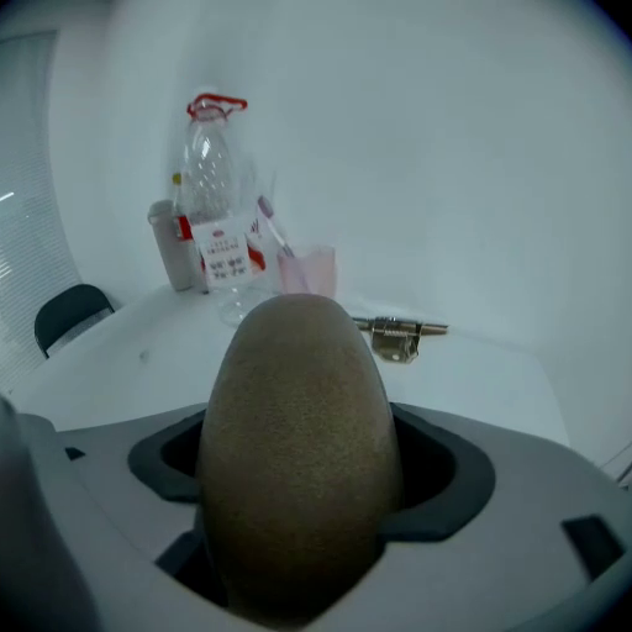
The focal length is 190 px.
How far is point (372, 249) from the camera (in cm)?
25.1
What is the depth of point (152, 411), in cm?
17.3
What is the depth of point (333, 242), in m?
0.270
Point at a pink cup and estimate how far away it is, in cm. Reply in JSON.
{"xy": [309, 273], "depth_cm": 25.1}
